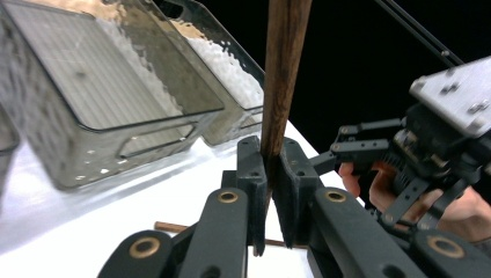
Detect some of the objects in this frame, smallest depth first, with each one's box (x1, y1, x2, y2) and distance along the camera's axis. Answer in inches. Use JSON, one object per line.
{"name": "clear plastic bin", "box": [0, 105, 20, 204], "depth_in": 5.0}
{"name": "clear plastic bin", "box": [0, 0, 223, 188], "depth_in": 11.0}
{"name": "clear plastic bin", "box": [154, 0, 264, 146], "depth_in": 18.8}

